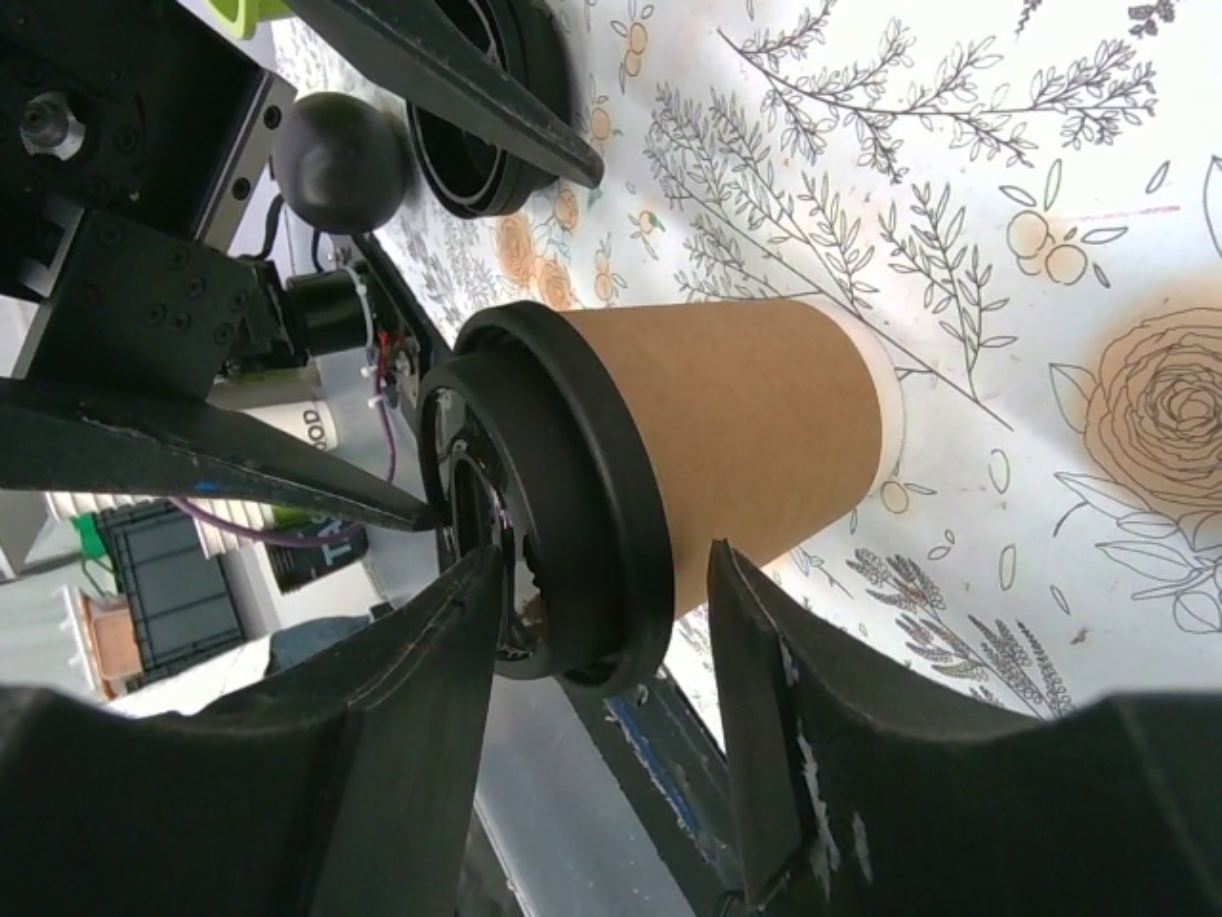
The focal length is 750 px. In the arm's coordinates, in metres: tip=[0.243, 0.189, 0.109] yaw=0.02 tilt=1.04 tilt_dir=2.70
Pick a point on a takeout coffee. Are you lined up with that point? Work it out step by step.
Takeout coffee: at (734, 428)
Going straight down, the gripper lands at: (713, 523)
Error right in the picture: about -0.005 m, after correcting for the viewing angle (in raw pixels, the point is right of the landing spot)
Error up in the picture: about 0.018 m
Picture right, in the arm's axes = (cos(yaw), sin(yaw)) = (cos(0.02), sin(0.02)) = (1.000, 0.020)
Picture up, in the arm's axes = (-sin(yaw), cos(yaw)) = (-0.020, 1.000)
Move = error right * picture right + error up * picture up = -0.005 * (1.000, 0.020) + 0.018 * (-0.020, 1.000) = (-0.005, 0.018) m
Target = tip + move = (0.243, 0.189) + (-0.005, 0.018) = (0.238, 0.207) m
Distance to move = sqrt((-0.005)^2 + 0.018^2) = 0.019 m
Lined up (within 0.02 m)? 0.019 < 0.02, so yes
